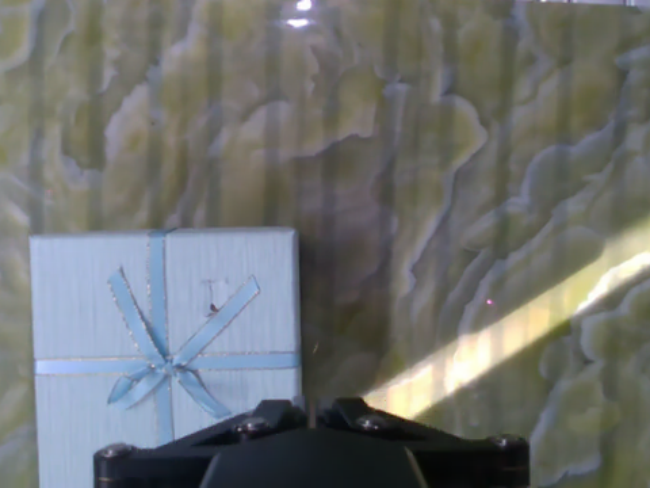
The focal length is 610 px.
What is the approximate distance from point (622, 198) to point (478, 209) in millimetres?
96

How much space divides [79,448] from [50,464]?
0.060 ft

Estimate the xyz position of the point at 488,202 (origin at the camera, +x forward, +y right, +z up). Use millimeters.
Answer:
(404, 108, 27)

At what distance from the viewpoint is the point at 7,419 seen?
1.337 ft

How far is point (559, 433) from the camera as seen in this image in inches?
16.34

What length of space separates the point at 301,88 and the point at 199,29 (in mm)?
75

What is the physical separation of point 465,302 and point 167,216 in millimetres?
205

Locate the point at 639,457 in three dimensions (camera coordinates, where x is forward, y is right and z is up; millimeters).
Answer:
(417, 213, -144)

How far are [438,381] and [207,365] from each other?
16.1 centimetres

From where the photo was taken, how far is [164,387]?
0.334 metres

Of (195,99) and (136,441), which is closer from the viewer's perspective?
(136,441)

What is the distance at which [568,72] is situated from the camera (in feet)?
1.313

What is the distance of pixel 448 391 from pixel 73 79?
320 mm

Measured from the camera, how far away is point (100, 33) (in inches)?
15.52

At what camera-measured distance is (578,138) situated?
40.3 cm

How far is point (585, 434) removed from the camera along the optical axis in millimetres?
415

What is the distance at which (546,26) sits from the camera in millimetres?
398

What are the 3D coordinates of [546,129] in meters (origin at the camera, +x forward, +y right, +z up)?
(0.402, 0.145, 0.075)

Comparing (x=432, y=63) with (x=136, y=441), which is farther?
(x=432, y=63)

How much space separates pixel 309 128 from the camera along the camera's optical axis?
39.9cm
